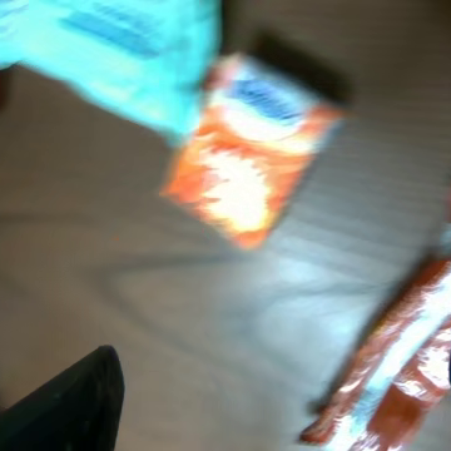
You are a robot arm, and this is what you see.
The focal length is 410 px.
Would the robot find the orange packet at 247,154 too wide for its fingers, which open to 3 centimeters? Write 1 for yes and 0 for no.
1
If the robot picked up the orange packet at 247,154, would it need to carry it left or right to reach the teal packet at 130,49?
Left
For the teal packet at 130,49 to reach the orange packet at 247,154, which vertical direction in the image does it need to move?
Down
